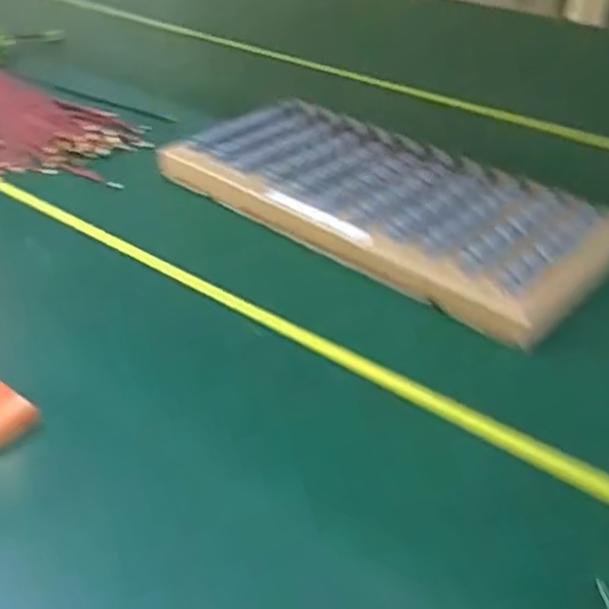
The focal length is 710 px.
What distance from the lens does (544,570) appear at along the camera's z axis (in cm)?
31.8

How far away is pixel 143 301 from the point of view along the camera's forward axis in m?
0.488

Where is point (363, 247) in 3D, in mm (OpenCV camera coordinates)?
(43, -41, 509)

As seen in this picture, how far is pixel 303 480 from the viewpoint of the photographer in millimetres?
377

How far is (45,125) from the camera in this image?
708mm

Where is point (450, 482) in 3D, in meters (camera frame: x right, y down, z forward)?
(0.075, 0.091, 0.362)

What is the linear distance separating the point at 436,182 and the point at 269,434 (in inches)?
11.13

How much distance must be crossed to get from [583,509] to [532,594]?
0.198 ft

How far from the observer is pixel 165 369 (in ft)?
1.452

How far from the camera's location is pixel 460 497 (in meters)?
0.353

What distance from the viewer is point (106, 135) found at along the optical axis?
0.705m

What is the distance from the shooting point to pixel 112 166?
682mm

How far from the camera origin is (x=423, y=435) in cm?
39.0

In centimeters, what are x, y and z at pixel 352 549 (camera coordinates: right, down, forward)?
(2.3, 11.9, 34.3)

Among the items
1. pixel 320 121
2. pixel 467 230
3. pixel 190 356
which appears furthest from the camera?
pixel 320 121

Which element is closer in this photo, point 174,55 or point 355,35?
point 174,55

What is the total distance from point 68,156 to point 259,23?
2.535 ft

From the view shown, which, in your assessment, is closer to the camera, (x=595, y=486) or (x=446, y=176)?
(x=595, y=486)

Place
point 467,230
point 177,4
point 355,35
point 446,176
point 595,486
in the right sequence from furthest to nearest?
point 177,4
point 355,35
point 446,176
point 467,230
point 595,486

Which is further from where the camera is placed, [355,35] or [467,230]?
[355,35]

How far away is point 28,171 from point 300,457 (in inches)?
16.68

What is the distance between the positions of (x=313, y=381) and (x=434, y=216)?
0.181 m

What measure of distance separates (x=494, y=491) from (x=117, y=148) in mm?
493
